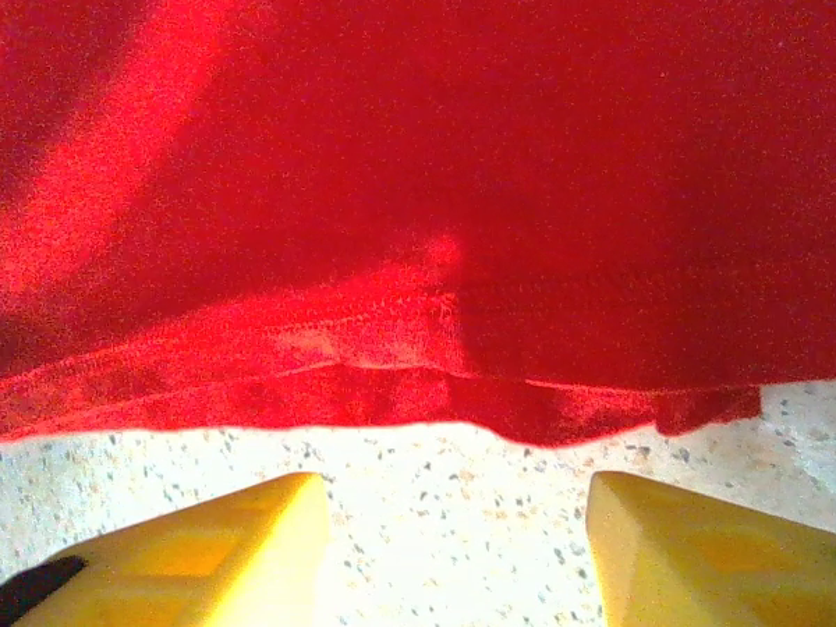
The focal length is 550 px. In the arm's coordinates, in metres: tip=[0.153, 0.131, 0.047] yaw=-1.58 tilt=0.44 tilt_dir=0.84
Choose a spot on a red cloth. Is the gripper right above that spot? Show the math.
Red cloth: pixel (555, 201)
Where the gripper would land: (508, 418)
Error right in the picture ≈ 0.010 m
Error up in the picture ≈ 0.050 m
Picture right, in the arm's axes = (cos(yaw), sin(yaw)) = (cos(-1.58), sin(-1.58)) = (-0.009, -1.000)
Picture up, in the arm's axes = (-sin(yaw), cos(yaw)) = (1.000, -0.009)
Move = error right × picture right + error up × picture up = 0.010 × (-0.009, -1.000) + 0.050 × (1.000, -0.009) = (0.050, -0.010) m
New position = tip + move = (0.153, 0.131) + (0.050, -0.010) = (0.203, 0.121) m
Length of the move = √(0.050² + (-0.010)²) = 0.051 m
Lined up (within 0.02 m)? 0.051 ≥ 0.02, so no
